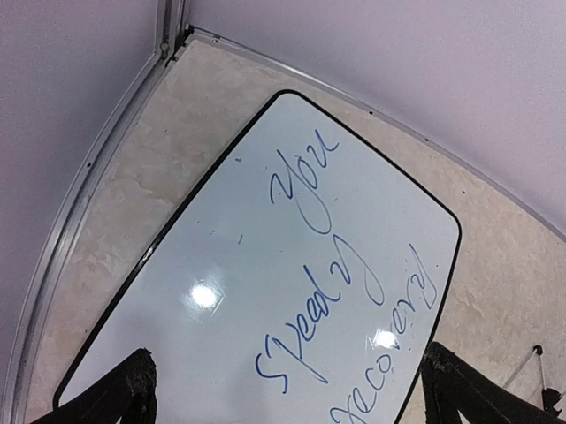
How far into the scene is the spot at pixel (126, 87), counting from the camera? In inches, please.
Roughly 12.3 in.
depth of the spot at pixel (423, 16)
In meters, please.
Close to 0.274 m.
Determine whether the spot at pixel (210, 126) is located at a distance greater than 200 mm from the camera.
yes
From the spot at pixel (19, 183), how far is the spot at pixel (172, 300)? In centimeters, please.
Looks like 15.6 cm.
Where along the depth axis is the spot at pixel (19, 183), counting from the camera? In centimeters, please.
Roughly 17.7 cm from the viewpoint.
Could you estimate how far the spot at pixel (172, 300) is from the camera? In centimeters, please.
23.8 cm or so.
